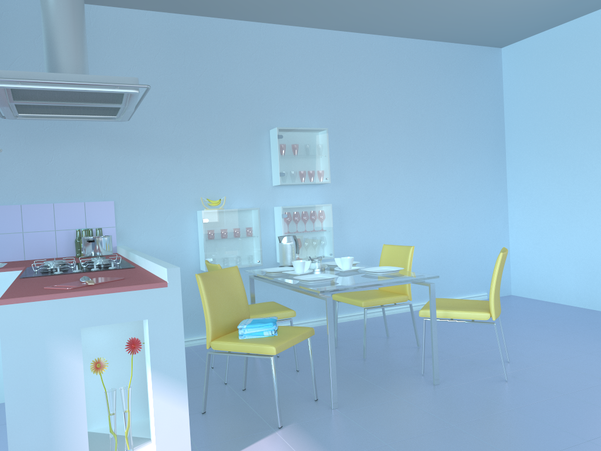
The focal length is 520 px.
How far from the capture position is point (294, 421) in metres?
2.44

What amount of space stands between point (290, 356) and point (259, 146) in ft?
5.50

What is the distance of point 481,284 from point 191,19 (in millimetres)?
3593

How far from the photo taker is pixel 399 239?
4744 millimetres

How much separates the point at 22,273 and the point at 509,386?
8.41ft

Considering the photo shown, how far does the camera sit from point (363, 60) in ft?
15.0

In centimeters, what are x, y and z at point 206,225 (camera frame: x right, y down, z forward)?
(-69, 0, 384)

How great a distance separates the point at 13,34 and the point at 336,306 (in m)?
2.84

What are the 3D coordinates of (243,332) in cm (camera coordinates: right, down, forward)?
(-28, 52, 255)

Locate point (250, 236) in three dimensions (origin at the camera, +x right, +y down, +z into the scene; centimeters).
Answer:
(-38, 8, 398)

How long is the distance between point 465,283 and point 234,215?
2.48 meters

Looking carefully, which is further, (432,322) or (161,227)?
(161,227)

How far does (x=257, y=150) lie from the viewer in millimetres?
4166

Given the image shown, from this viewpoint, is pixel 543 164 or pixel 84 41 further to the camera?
pixel 543 164

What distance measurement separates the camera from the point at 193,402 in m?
2.76

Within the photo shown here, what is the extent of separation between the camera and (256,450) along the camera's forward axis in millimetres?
2174

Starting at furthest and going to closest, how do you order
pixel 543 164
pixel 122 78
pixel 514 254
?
pixel 514 254 → pixel 543 164 → pixel 122 78

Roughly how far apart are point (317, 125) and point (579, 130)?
7.40 feet

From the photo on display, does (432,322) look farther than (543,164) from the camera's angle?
No

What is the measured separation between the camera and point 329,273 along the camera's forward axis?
10.4 ft

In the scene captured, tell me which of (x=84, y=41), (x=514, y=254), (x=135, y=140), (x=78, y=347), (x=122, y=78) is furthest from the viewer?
(x=514, y=254)

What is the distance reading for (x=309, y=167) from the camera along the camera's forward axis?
418 cm

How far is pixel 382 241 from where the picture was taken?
467 cm
